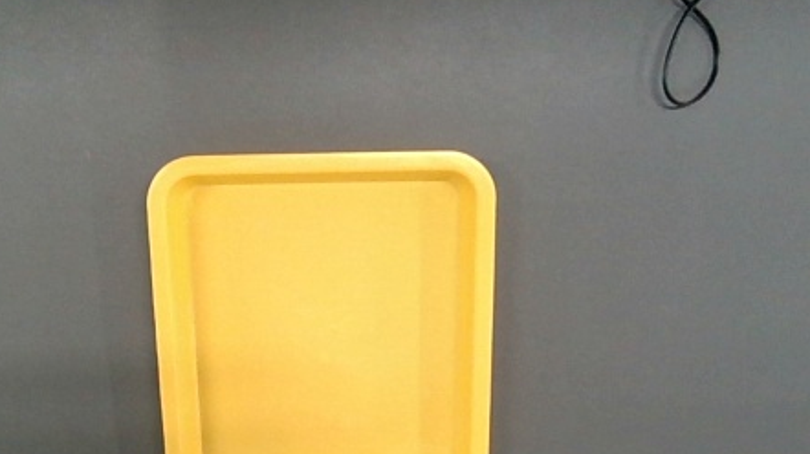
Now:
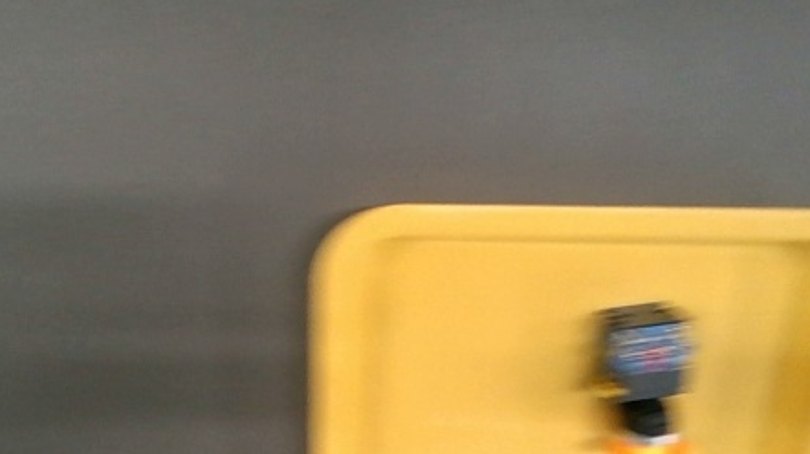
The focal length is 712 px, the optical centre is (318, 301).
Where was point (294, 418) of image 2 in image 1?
[147, 310]
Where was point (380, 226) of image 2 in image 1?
[181, 170]
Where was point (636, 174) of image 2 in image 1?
[346, 141]
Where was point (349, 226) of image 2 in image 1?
[163, 172]
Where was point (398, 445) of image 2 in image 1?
[216, 327]
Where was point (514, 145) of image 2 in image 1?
[269, 125]
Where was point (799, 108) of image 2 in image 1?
[438, 97]
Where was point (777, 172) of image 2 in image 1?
[433, 137]
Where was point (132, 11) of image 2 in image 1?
[38, 54]
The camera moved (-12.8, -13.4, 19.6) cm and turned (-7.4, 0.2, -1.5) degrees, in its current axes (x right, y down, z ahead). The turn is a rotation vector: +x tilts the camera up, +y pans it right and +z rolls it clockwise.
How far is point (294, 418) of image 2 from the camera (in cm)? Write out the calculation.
Same point in image 1: (147, 310)
Lens distortion: small
With the camera's turn undone = (147, 310) rotated by (7.4, -0.2, 1.5) degrees = (144, 213)
Shift in y = 213 - 418 = -205 px
Pixels from centre = 213 - 301 = -88 px
Depth = (focal length × move down - pixels from centre × move ahead) / shift = (712 × (-13.4) - (-88) × 19.6) / (-205) = (-9540.8 - (-1724.8)) / (-205) = -7816 / (-205) = 38.1 cm
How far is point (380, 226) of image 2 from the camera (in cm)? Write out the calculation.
Same point in image 1: (181, 170)
Lens distortion: small
With the camera's turn undone = (181, 170) rotated by (7.4, -0.2, 1.5) degrees = (179, 68)
Shift in x = 179 - 380 = -201 px
Pixels from centre = 179 - 318 = -139 px
Depth = (focal length × move right - pixels from centre × move ahead) / shift = (712 × (-12.8) - (-139) × 19.6) / (-201) = (-9113.6 - (-2724.4)) / (-201) = -6389.2 / (-201) = 31.8 cm
